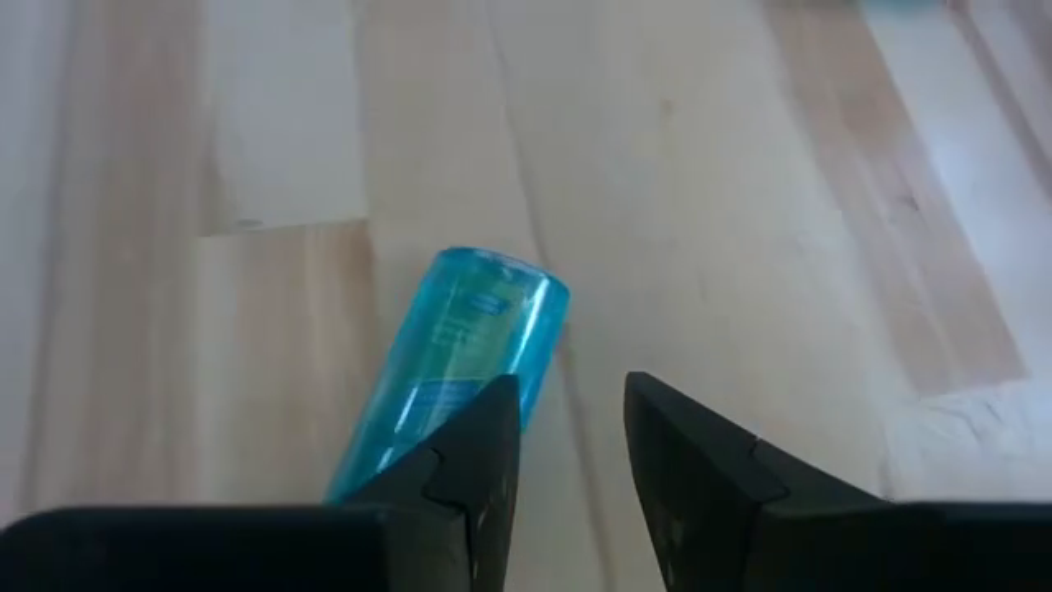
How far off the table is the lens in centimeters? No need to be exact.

13

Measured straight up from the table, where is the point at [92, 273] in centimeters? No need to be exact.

0

